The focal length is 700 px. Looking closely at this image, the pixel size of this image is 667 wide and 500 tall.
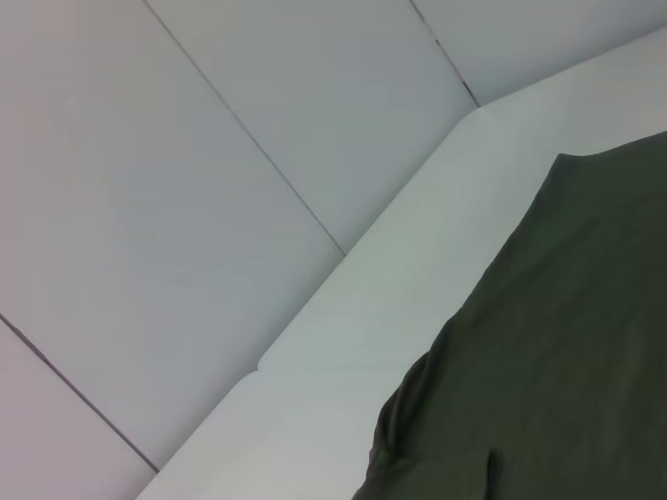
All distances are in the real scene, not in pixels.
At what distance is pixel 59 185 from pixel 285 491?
0.44 m

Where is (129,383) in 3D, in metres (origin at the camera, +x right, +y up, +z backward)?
(-0.238, -0.156, -0.837)

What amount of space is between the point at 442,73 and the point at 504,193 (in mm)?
420

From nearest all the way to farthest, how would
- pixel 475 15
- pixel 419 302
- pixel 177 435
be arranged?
1. pixel 419 302
2. pixel 177 435
3. pixel 475 15

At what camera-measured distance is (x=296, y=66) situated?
101.8cm

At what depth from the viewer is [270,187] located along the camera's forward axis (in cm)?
97.7

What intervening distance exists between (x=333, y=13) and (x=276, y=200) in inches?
12.15

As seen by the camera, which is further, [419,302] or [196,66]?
[196,66]

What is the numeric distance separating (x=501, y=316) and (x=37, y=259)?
508mm

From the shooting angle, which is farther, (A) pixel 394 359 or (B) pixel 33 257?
(B) pixel 33 257

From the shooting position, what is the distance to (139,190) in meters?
0.87

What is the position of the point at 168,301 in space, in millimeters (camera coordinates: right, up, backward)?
(-203, -64, -874)

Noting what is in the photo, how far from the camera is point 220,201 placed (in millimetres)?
930

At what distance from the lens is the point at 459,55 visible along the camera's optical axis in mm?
1161

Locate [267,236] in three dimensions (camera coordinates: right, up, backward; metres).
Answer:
(-0.091, 0.018, -0.968)

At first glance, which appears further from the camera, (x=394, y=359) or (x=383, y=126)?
(x=383, y=126)

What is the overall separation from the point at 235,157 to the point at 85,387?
346 mm

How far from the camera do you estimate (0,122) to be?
0.78 m

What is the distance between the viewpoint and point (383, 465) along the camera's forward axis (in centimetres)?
53.3

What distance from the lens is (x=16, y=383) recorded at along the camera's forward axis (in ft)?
2.52

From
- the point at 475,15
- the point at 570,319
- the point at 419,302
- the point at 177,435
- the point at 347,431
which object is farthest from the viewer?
the point at 475,15

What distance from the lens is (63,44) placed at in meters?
0.83

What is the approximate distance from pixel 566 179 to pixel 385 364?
27.5 cm
